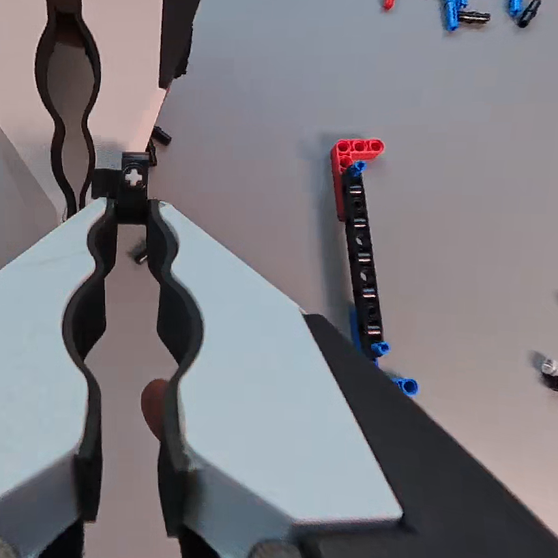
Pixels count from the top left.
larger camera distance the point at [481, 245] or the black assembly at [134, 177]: The point at [481, 245]
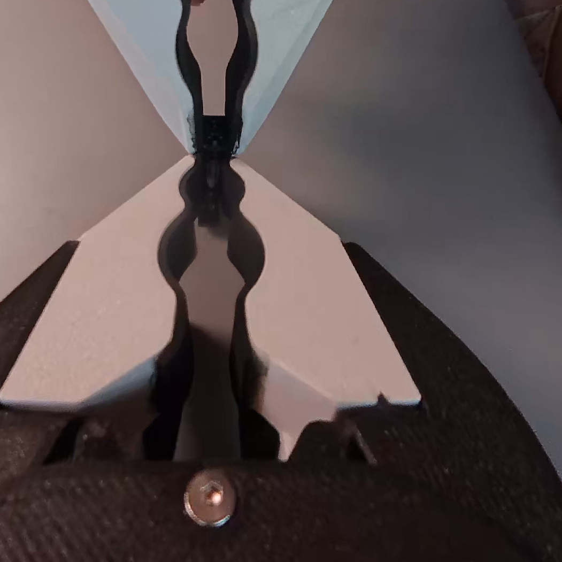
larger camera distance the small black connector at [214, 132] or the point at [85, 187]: The point at [85, 187]
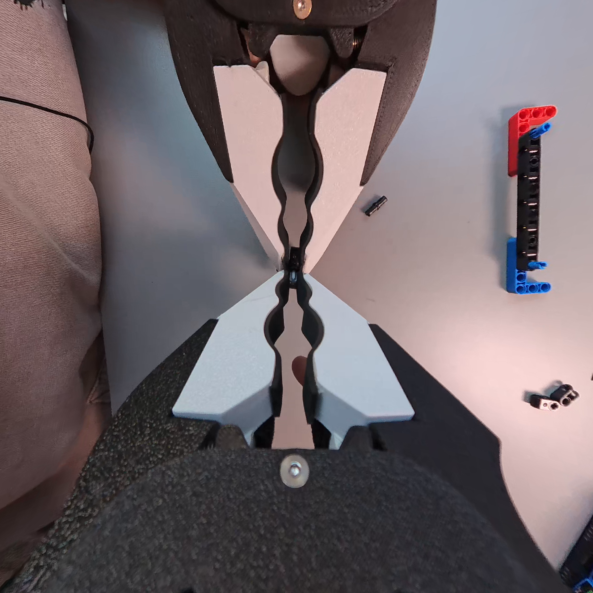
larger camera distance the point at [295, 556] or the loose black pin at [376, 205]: The loose black pin at [376, 205]
